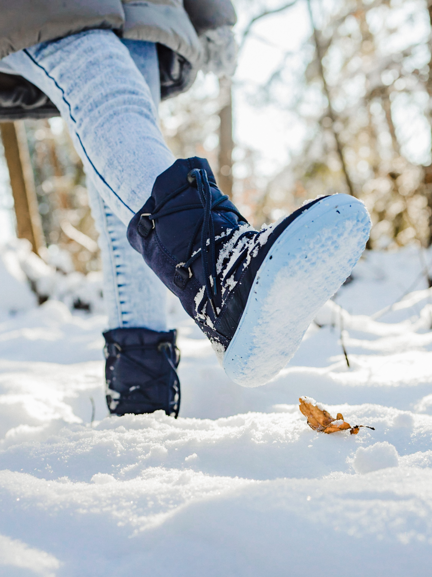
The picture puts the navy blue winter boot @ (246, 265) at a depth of 28.7 inches.
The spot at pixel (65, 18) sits 33.0 inches from the camera.
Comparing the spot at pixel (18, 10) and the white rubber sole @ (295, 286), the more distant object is the spot at pixel (18, 10).
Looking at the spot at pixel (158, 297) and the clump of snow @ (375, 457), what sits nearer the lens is the clump of snow @ (375, 457).
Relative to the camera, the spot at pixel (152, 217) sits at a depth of 31.2 inches.
